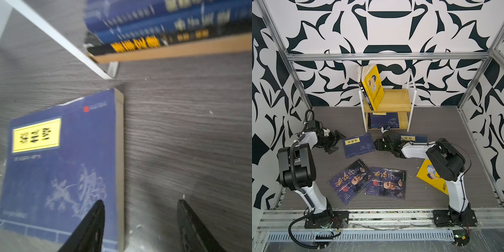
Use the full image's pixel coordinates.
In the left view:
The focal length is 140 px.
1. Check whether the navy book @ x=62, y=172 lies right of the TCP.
no
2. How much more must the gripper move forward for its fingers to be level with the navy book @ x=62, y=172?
5.3 cm
